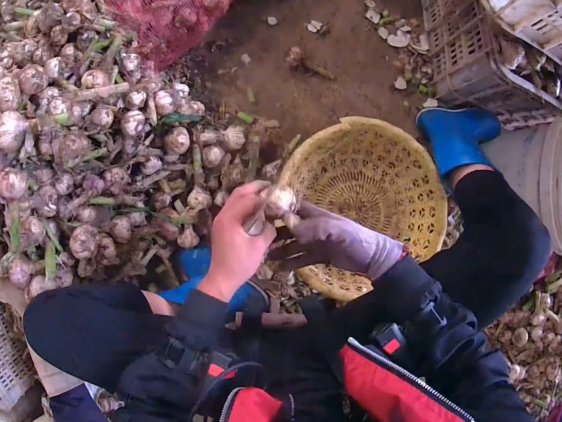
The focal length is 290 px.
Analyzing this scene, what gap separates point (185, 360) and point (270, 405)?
121 millimetres

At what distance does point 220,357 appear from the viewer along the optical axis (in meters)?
0.281

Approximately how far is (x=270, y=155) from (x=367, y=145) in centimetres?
22.2

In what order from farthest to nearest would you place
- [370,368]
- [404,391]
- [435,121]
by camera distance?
[435,121], [370,368], [404,391]

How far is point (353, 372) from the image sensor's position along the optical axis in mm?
232

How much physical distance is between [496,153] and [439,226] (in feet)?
0.835

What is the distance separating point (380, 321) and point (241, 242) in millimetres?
203

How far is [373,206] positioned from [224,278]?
0.429 metres

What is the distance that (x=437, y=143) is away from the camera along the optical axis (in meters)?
0.518

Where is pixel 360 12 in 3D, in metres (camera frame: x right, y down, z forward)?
(0.208, -0.521, 0.607)

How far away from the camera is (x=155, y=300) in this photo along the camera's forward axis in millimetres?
410

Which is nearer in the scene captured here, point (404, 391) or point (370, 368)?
point (404, 391)

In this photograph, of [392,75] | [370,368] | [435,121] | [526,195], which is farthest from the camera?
[392,75]

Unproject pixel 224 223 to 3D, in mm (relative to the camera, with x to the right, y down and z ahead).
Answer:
(-65, 14, 326)

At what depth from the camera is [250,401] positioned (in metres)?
0.202

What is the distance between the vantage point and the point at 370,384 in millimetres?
204

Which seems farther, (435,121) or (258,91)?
(258,91)

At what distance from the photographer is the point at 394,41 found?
61.1cm

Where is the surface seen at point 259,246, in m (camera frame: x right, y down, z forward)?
(-0.025, 0.040, 0.330)

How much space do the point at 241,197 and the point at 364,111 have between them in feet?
1.483

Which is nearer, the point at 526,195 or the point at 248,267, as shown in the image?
the point at 248,267

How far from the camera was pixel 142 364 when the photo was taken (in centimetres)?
27.4

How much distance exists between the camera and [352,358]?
0.247 metres
